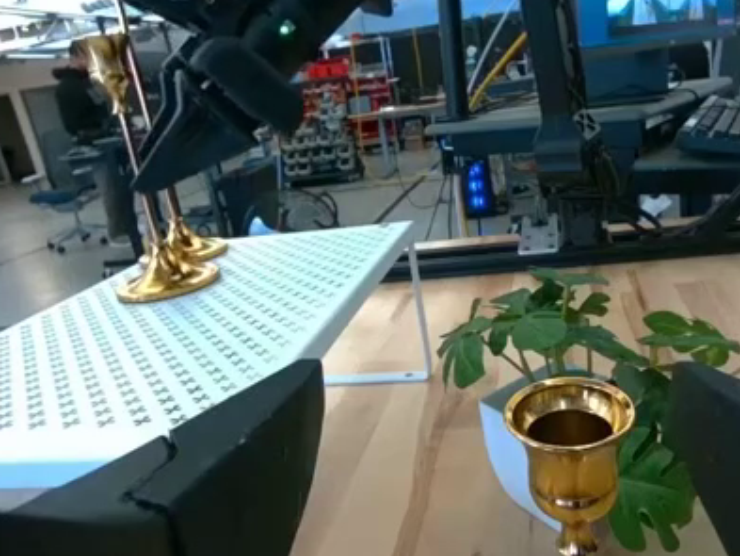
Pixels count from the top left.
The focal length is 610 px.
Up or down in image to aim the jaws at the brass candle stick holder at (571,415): down
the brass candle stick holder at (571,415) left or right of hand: right
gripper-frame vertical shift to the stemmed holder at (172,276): down by 8.7 cm
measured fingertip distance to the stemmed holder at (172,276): 37.4 cm
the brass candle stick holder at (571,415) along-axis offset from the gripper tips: 4.3 cm
